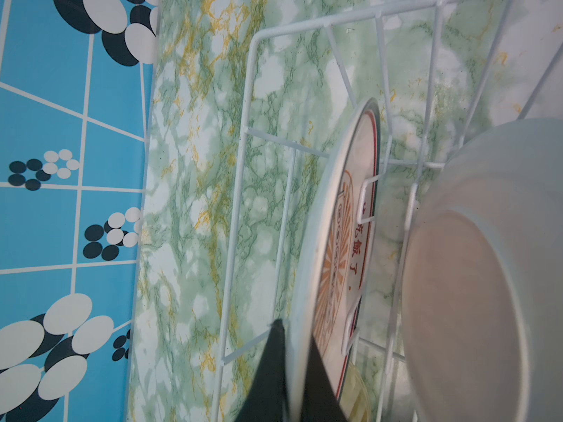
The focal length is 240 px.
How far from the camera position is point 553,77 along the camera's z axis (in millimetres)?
155

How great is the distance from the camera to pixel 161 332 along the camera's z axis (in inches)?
15.03

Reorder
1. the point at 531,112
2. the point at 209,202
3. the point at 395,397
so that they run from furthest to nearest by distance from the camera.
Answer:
1. the point at 209,202
2. the point at 395,397
3. the point at 531,112

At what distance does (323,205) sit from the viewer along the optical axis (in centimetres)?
7.5

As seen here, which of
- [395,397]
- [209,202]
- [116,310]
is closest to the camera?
[395,397]

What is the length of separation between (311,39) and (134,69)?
31.6cm

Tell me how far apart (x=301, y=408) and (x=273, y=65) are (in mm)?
288

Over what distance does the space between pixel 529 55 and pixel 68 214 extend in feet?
1.77

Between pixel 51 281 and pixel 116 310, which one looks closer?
pixel 51 281

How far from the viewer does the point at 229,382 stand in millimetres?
316

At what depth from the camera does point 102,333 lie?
16.66 inches

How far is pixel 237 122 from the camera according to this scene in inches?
11.61

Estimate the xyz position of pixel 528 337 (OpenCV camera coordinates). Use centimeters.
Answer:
(7.4, 3.6, 7.1)

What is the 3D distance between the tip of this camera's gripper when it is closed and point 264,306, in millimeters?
198

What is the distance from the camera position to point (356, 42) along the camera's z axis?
0.22 m

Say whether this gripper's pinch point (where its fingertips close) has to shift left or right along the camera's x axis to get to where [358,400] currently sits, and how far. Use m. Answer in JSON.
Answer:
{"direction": "right", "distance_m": 0.058}

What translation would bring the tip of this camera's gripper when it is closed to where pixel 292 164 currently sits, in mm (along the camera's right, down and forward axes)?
(7, -83, 106)

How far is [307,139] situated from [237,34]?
6.57 inches

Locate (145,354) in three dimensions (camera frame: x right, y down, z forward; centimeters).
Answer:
(-21.7, 21.4, 40.3)

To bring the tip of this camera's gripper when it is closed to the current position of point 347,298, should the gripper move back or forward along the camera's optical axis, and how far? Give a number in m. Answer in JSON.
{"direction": "forward", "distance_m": 0.077}

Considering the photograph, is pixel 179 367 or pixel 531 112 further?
pixel 179 367

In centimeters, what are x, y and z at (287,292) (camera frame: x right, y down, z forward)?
(0.8, 8.4, 26.9)

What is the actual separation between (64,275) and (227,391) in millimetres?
284

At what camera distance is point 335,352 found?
165 mm

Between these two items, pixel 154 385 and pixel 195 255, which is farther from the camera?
pixel 154 385

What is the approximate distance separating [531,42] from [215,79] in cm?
31.6

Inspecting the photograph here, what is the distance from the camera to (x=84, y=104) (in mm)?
345
